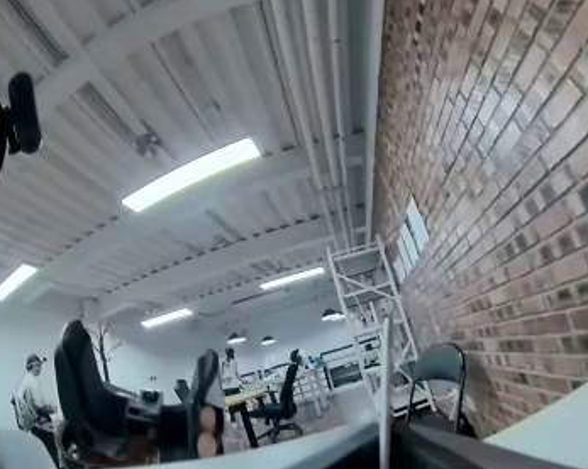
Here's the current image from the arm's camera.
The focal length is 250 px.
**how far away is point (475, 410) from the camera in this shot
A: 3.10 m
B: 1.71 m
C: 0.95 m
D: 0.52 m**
C

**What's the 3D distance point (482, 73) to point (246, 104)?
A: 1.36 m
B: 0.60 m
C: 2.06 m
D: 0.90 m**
C

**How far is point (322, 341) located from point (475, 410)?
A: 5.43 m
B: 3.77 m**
B

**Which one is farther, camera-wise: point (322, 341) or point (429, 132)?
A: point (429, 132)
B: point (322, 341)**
B

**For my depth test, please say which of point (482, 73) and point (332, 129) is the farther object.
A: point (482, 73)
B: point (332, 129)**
B

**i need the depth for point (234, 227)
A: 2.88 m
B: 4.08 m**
B

